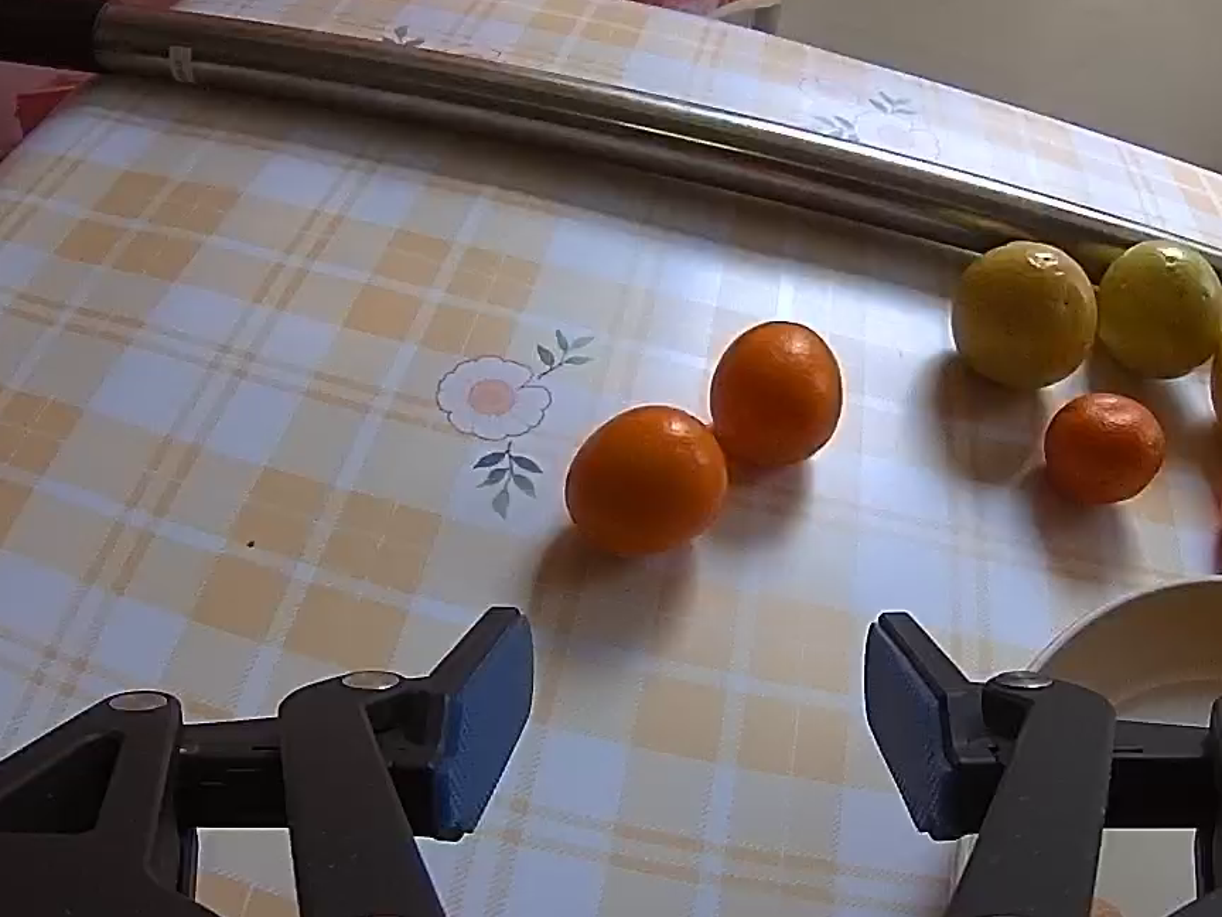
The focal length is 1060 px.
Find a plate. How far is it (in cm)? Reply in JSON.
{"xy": [1180, 648], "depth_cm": 24.9}
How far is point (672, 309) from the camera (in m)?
0.329
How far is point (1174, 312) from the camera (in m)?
0.329
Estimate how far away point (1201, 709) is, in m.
0.248
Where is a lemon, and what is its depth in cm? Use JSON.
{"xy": [1023, 316], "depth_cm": 30.7}
